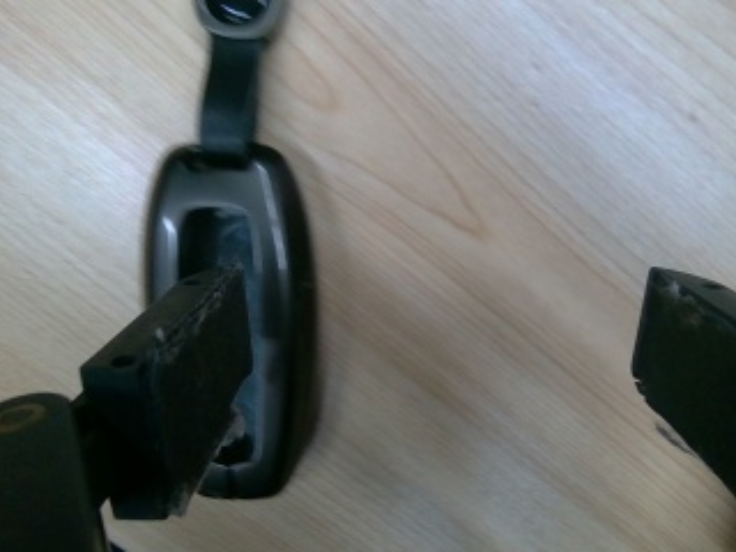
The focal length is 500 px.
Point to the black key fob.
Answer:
(251, 281)

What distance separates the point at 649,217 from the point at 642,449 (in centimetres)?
6.4

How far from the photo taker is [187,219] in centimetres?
11.6

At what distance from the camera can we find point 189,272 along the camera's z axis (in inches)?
4.73

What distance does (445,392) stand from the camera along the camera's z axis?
0.439ft

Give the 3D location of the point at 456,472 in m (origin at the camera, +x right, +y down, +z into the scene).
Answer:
(0.025, 0.055, 0.137)

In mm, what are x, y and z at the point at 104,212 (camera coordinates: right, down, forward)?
(-67, -16, 131)

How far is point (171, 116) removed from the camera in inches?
4.99

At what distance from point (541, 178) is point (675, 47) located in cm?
4.5

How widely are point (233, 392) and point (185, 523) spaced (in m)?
0.079

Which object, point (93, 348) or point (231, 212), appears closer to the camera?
point (231, 212)

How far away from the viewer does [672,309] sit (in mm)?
81

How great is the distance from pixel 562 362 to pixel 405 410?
0.044 meters

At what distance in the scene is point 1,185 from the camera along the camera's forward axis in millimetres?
132

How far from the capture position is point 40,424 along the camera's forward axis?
0.064 meters

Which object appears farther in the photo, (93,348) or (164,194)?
(93,348)

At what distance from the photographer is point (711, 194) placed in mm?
122
